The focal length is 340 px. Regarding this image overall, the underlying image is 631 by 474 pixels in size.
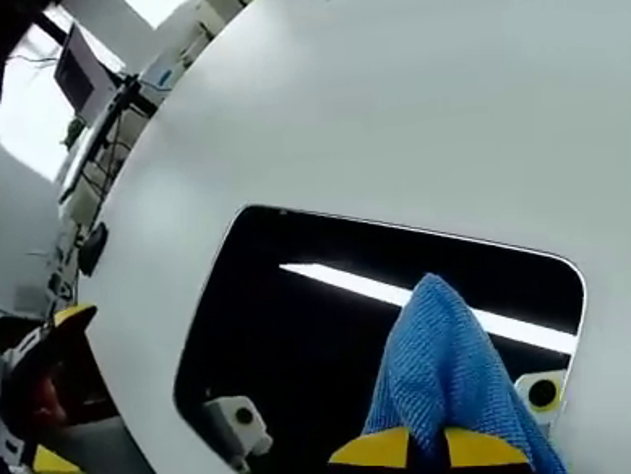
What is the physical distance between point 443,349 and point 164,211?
355 mm

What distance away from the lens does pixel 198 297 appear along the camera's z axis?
0.254 meters

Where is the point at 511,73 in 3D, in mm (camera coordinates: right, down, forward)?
(116, -110, 174)

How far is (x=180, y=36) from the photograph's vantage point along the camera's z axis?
3379 millimetres

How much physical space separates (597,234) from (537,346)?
0.189 ft

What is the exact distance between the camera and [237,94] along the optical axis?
0.401m

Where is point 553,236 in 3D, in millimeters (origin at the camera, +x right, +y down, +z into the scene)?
(100, -3, 120)

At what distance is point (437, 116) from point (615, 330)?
156 millimetres

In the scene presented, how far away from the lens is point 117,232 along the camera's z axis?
0.487 metres

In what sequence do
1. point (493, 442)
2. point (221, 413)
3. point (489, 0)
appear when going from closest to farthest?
point (493, 442)
point (221, 413)
point (489, 0)

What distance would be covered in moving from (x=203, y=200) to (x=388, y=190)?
0.198 meters

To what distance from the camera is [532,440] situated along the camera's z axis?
3.12 inches

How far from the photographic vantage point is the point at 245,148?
311 millimetres

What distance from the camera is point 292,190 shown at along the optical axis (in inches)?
9.23

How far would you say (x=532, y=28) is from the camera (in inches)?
7.27

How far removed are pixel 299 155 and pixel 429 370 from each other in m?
0.192

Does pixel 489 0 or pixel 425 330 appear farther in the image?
pixel 489 0

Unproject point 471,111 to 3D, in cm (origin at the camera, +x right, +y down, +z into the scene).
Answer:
(8.7, -7.7, 17.8)

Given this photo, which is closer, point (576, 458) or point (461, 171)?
point (576, 458)

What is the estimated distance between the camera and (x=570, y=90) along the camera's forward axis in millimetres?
145

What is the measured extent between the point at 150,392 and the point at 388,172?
0.868 feet

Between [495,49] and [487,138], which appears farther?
[495,49]

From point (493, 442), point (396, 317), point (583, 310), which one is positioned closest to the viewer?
point (493, 442)
